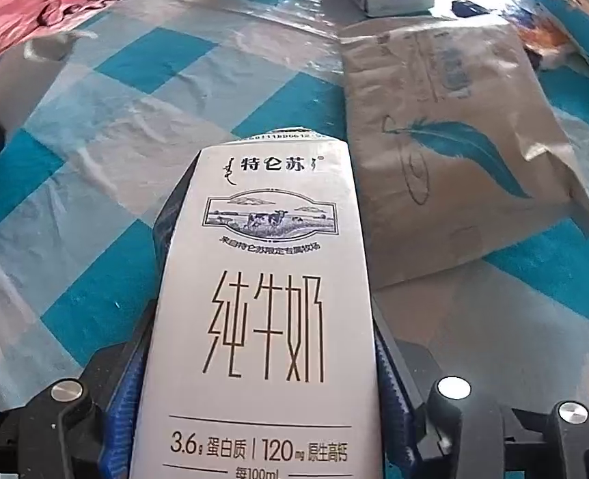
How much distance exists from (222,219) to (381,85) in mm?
90

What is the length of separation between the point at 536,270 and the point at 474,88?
0.232 feet

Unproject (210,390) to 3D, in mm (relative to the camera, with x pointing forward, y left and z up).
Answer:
(86, 18, -33)

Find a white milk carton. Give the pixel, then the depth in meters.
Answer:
(264,352), 0.093 meters

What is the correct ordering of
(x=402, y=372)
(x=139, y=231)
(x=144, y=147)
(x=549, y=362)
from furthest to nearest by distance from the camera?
(x=144, y=147) > (x=139, y=231) > (x=549, y=362) > (x=402, y=372)

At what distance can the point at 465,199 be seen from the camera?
0.412 feet

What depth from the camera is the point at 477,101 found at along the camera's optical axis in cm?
13.4

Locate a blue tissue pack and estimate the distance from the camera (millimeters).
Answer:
(585,30), 191 millimeters

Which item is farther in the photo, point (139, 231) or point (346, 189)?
point (139, 231)

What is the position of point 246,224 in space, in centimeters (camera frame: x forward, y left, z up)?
(11.7, 1.3, 0.4)

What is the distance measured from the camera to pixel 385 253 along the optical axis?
14.1 centimetres

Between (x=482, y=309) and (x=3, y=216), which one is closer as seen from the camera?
(x=482, y=309)

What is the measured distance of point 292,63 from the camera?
0.21 meters

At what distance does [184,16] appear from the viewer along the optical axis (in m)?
0.25

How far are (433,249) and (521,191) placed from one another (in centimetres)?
3.5

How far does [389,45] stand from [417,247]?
0.09 m

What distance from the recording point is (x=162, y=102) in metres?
0.20

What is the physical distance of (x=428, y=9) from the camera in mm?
238

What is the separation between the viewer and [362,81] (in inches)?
6.54
